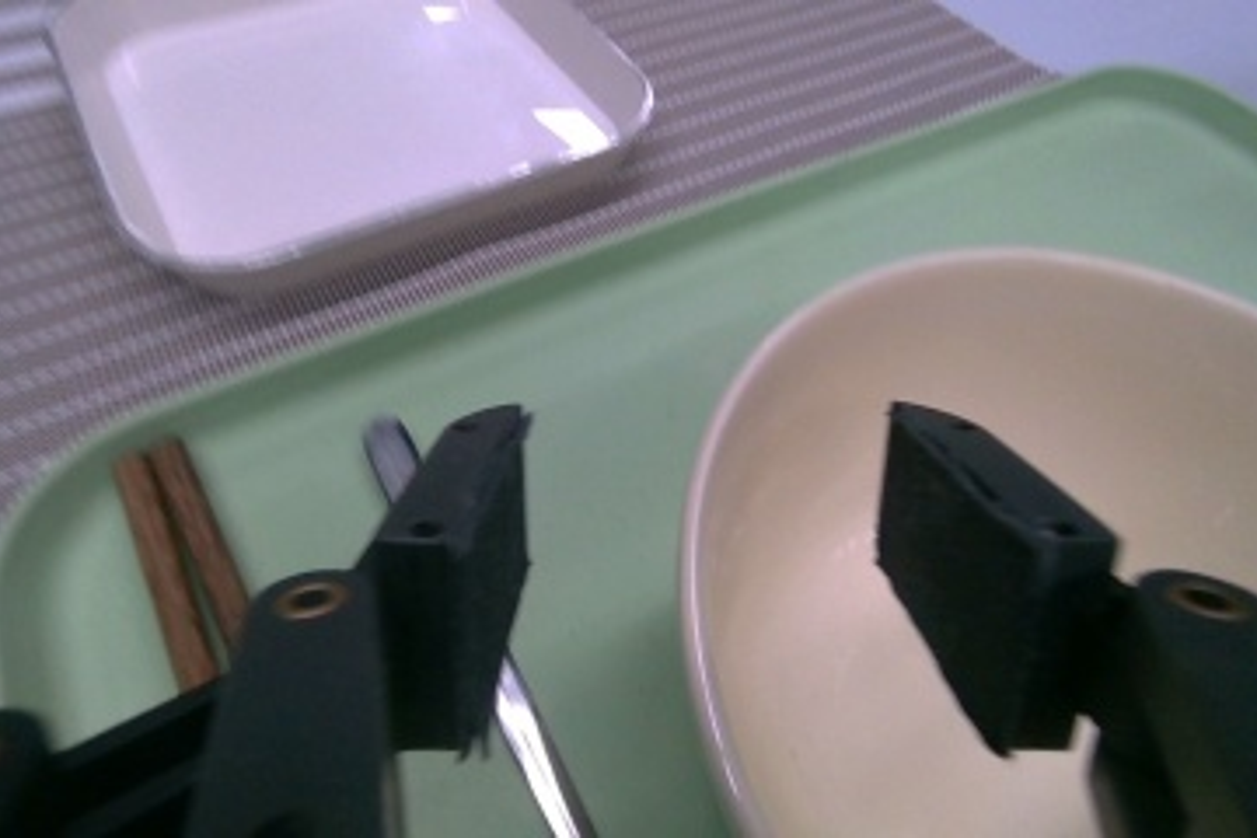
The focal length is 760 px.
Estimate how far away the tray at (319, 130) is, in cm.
22.2
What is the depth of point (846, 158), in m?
0.222
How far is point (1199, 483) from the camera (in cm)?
14.1
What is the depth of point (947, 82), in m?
0.277
